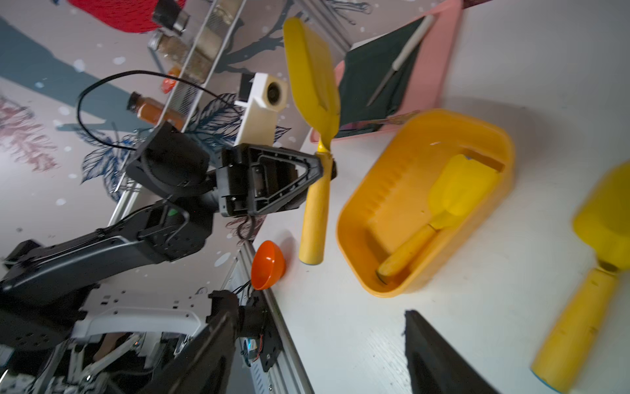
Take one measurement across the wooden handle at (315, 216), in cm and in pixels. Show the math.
True span: about 9.1 cm
Endpoints: (310, 264), (322, 151)
Span in pixels = sqrt((322 - 310)^2 + (264 - 151)^2) = 114 px
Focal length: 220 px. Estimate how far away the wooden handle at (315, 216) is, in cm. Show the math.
Depth = focal length * true span / span in pixels = 220 * 9.1 / 114 = 17.6 cm
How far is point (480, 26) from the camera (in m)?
0.385
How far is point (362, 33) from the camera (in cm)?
66.2
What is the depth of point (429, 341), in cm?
7.5
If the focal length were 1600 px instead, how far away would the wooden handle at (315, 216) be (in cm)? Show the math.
Depth = focal length * true span / span in pixels = 1600 * 9.1 / 114 = 127.7 cm
